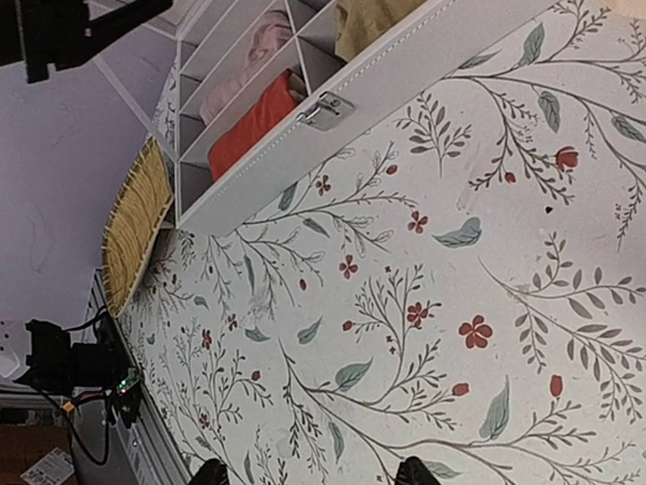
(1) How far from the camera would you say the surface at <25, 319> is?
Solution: The surface at <25, 319> sits about 646 millimeters away.
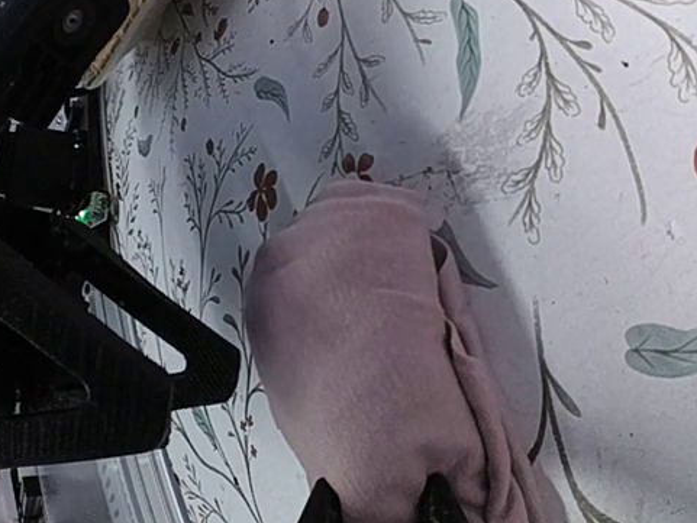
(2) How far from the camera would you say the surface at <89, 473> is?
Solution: The surface at <89, 473> sits about 330 millimeters away.
